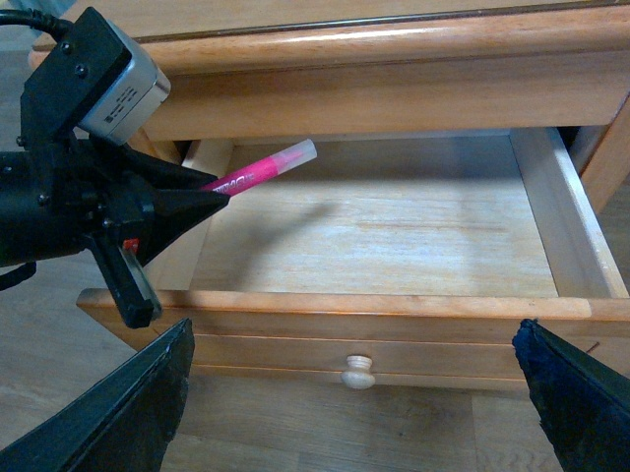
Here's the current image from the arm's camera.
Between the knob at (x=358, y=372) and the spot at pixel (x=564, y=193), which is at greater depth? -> The spot at pixel (x=564, y=193) is the more distant one.
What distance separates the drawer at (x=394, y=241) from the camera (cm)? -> The drawer at (x=394, y=241) sits about 38.5cm away.
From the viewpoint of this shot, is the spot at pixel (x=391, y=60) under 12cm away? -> No.
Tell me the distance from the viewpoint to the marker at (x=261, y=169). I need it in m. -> 0.295m or so.
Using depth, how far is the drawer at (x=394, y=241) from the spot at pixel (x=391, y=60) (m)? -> approx 0.176m
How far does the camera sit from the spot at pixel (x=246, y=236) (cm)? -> 40.8cm or so.
